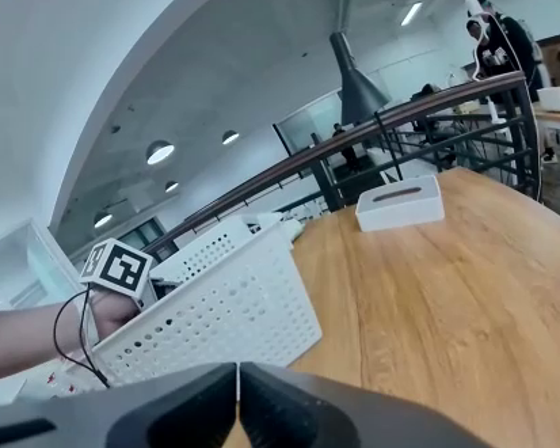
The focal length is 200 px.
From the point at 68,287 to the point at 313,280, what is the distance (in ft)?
11.647

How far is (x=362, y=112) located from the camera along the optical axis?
46.9 centimetres

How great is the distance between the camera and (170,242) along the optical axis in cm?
149.9

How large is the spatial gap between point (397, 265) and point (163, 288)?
1.410ft

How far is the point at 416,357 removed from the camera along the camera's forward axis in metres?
0.208

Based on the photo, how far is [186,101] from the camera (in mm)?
3632

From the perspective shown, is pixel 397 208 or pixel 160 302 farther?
pixel 397 208

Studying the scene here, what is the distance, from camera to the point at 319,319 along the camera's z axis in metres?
0.344

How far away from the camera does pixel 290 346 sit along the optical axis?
0.271m

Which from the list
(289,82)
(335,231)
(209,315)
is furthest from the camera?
(289,82)

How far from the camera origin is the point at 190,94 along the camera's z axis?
3542 millimetres

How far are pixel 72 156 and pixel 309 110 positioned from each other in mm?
5769

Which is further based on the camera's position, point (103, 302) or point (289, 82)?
point (289, 82)

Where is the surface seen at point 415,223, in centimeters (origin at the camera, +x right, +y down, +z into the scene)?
(33.3, -1.1, 47.6)

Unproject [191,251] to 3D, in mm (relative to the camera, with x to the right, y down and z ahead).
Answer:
(-191, 57, 412)

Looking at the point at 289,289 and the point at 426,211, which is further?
the point at 426,211

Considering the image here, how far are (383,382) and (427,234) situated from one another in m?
0.339

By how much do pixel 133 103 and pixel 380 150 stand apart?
5184mm

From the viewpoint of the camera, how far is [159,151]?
2.816 metres

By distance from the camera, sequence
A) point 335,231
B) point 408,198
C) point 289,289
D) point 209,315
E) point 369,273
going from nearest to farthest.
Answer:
point 209,315 < point 289,289 < point 369,273 < point 408,198 < point 335,231

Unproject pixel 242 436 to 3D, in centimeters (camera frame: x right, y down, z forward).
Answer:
(-3.8, 28.3, 18.2)

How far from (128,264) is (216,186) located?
621.2 centimetres

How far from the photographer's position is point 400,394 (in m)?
0.175
